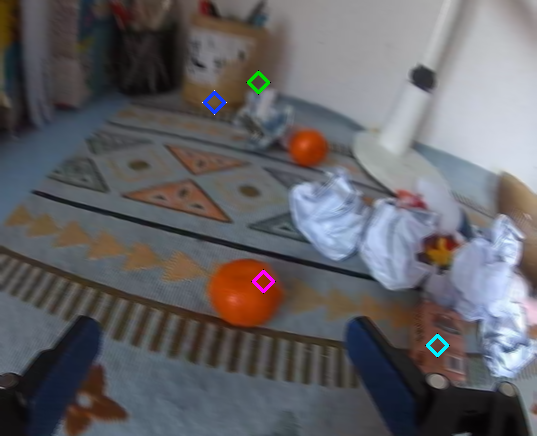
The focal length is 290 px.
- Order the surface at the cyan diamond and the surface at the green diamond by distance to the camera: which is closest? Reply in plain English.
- Checking the surface at the cyan diamond against the surface at the green diamond, the one with less depth is the surface at the cyan diamond.
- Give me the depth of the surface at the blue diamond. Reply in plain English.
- By my estimate, the surface at the blue diamond is 31.8 centimetres from the camera.
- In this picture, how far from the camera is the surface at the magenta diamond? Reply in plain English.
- The camera is separated from the surface at the magenta diamond by 13.8 centimetres.
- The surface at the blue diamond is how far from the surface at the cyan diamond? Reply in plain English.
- As the crow flies, the surface at the cyan diamond to the surface at the blue diamond is 31.7 centimetres.
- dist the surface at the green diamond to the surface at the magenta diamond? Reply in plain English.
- As the crow flies, the surface at the green diamond to the surface at the magenta diamond is 33.1 centimetres.
